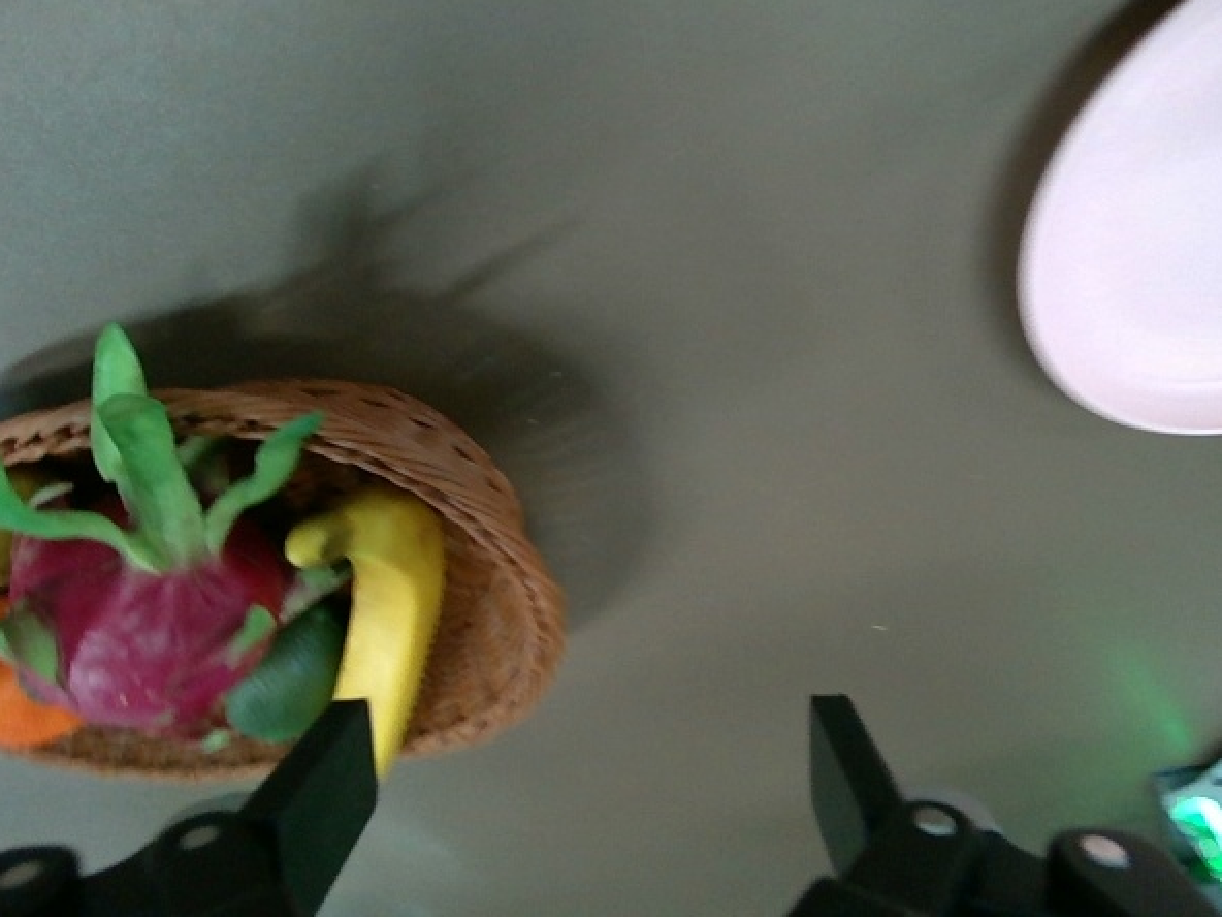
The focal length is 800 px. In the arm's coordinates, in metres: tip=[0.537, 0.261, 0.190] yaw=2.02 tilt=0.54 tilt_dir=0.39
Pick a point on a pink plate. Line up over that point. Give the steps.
Pink plate: at (1187, 257)
Where the gripper would land: (628, 276)
Error right in the image ≈ 0.215 m
Error up in the image ≈ 0.012 m
Image right, in the arm's axes = (cos(yaw), sin(yaw)) = (cos(2.02), sin(2.02)) = (-0.434, 0.901)
Image up, in the arm's axes = (-sin(yaw), cos(yaw)) = (-0.901, -0.434)
Move = error right × image right + error up × image up = 0.215 × (-0.434, 0.901) + 0.012 × (-0.901, -0.434) = (-0.104, 0.189) m
Goal = tip + move = (0.537, 0.261) + (-0.104, 0.189) = (0.433, 0.450) m
Length of the move = √((-0.104)² + 0.189²) = 0.216 m
Lined up already (within 0.02 m)? 0.216 ≥ 0.02, so no
